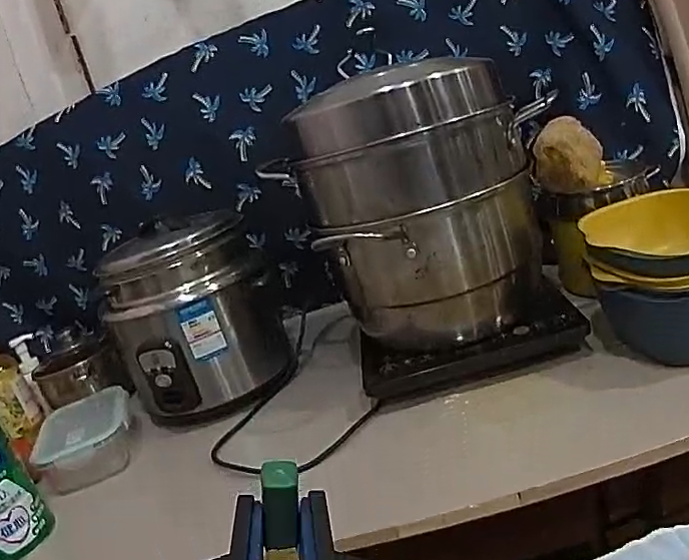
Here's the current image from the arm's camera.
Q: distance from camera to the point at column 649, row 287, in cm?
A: 58.4 cm
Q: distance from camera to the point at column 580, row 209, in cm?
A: 81.8 cm
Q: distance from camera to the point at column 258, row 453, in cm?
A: 71.9 cm
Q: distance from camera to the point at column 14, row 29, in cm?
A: 105.4 cm
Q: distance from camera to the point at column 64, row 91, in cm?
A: 109.2 cm
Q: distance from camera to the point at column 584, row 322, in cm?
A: 69.5 cm
